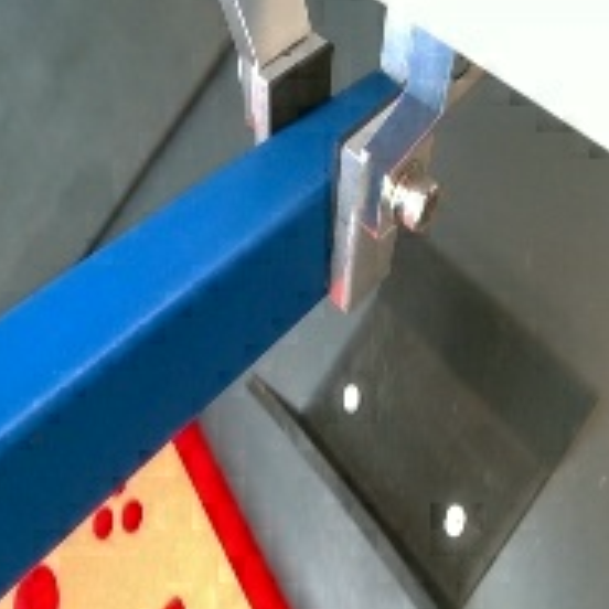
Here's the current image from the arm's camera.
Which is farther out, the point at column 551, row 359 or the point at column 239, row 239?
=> the point at column 551, row 359
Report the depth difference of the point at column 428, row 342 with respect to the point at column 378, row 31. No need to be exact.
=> roughly -84 mm
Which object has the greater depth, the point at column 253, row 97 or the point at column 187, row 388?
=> the point at column 253, row 97
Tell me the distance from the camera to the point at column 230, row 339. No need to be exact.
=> roughly 120 mm
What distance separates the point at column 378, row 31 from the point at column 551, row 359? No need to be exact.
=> roughly 218 mm
